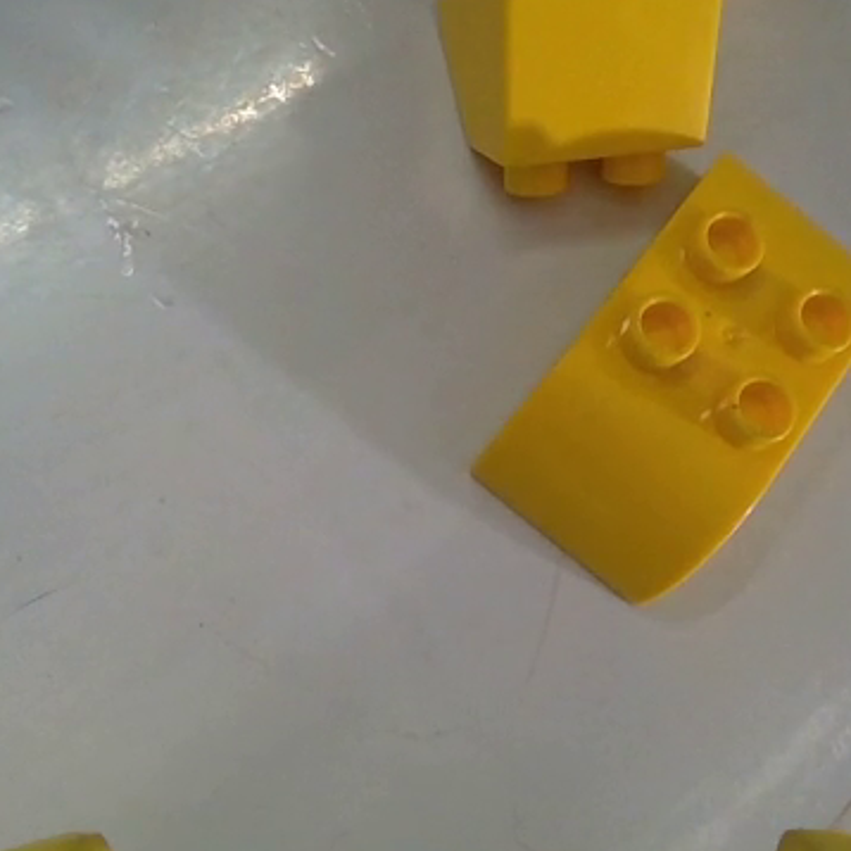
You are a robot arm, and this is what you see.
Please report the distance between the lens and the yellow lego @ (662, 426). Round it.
12 centimetres.

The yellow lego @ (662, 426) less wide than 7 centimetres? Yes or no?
Yes.

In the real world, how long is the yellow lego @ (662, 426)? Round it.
6 centimetres.

